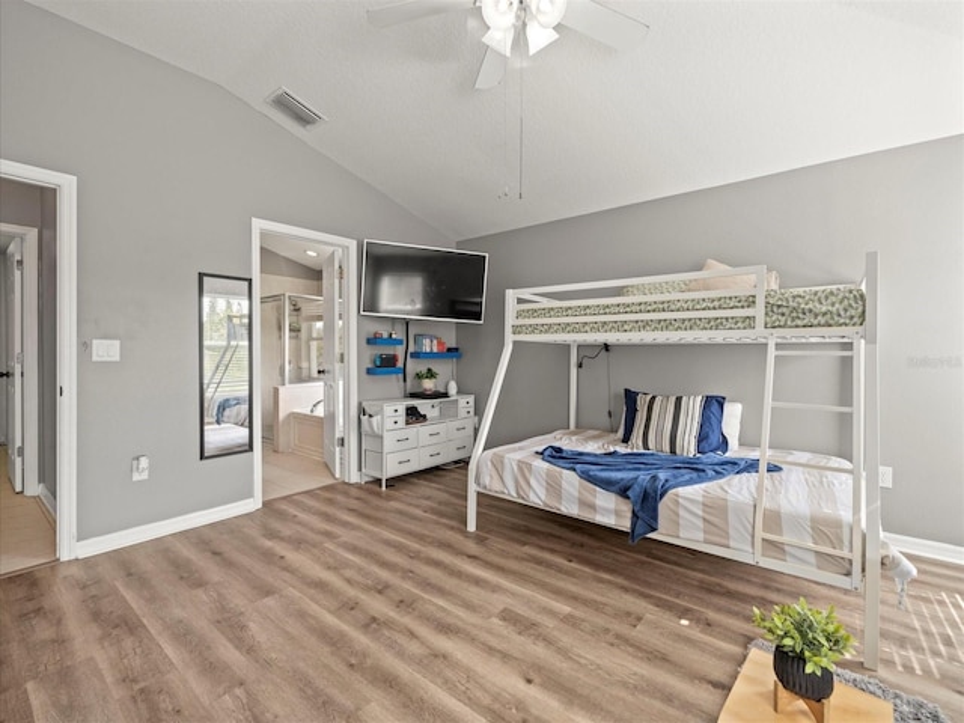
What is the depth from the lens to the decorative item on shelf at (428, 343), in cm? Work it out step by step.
Opposite edges: (413, 343), (446, 343)
Actual size across the view ≈ 34.8 cm
Apparent size = 446 − 413 = 33 px
Focal length ≈ 470 px
Depth = focal length × actual size ÷ apparent size = 470 × 34.8 ÷ 33 = 495.6 cm
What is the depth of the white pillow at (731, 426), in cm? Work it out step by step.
Opposite edges: (733, 401), (729, 453)
Actual size across the view ≈ 37.6 cm
Apparent size = √((733 − 729)² + (453 − 401)²) = 52 px
Depth = focal length × actual size ÷ apparent size = 470 × 37.6 ÷ 52 = 339.8 cm
